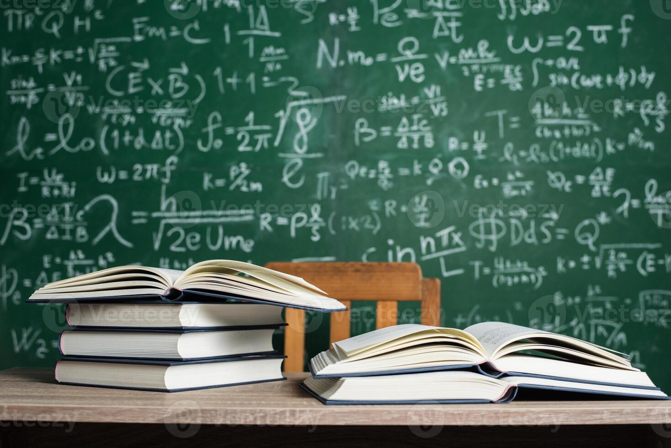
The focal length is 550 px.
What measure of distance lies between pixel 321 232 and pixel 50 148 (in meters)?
1.17

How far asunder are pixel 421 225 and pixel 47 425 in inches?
58.3

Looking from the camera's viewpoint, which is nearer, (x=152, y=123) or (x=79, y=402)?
(x=79, y=402)

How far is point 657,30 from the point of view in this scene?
2195 millimetres

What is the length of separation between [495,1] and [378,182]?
2.90 feet

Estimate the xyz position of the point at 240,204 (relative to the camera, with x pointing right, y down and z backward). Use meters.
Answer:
(-0.38, -0.08, -2.22)

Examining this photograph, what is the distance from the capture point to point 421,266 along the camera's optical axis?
2178 millimetres

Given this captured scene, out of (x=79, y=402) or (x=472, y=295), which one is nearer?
(x=79, y=402)

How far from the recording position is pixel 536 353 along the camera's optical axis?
96.1 inches

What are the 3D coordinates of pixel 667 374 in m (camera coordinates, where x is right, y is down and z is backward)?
(1.26, 0.57, -2.10)

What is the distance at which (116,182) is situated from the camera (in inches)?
88.5

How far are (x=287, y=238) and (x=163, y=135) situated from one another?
663mm

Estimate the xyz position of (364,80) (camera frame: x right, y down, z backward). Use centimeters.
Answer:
(12, -58, -223)

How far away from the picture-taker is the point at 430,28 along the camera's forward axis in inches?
88.2

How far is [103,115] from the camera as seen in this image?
2266mm

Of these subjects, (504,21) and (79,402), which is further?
(504,21)

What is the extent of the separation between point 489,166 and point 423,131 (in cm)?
29

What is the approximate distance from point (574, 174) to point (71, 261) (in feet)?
6.67

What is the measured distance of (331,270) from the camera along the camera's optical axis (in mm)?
1757

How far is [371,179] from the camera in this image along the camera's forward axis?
7.20ft

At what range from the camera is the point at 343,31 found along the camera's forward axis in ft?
7.39
